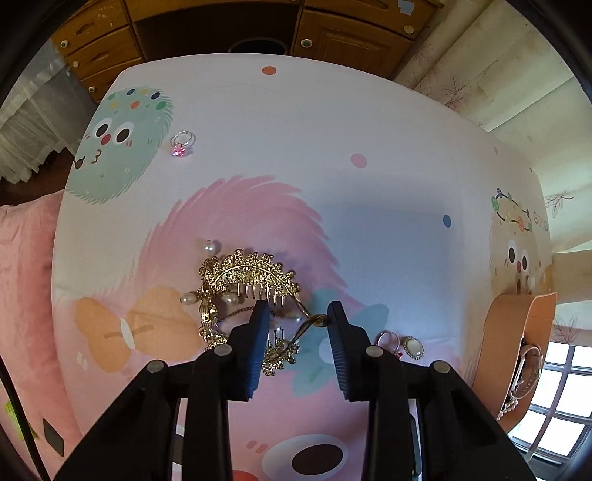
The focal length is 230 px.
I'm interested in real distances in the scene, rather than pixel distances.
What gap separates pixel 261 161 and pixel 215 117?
53mm

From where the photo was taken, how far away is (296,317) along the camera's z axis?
5.18 inches

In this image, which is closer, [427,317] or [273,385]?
[273,385]

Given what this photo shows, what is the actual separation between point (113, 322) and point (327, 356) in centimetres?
14.8

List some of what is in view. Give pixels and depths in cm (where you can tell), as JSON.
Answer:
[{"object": "pearl ring", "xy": [413, 346]}, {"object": "pink-stone ring", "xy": [181, 142]}, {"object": "pink cloth", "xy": [22, 278]}, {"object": "round table", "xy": [333, 122], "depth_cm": 15.2}]

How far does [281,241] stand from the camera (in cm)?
13.7

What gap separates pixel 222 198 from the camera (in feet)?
0.441

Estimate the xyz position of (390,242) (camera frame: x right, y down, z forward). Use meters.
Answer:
(0.066, -0.006, 0.148)

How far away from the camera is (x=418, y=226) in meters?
0.153

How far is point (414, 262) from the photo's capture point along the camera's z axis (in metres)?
0.149

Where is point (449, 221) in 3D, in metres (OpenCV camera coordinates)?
(0.130, -0.025, 0.159)

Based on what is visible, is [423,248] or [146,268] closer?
[146,268]

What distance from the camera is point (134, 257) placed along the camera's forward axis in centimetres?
12.2

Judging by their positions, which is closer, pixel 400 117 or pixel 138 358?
pixel 138 358

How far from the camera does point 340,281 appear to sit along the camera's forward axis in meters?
0.139

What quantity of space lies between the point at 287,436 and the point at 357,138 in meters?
0.226

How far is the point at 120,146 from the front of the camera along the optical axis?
12.6 centimetres

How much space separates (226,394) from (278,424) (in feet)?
0.301
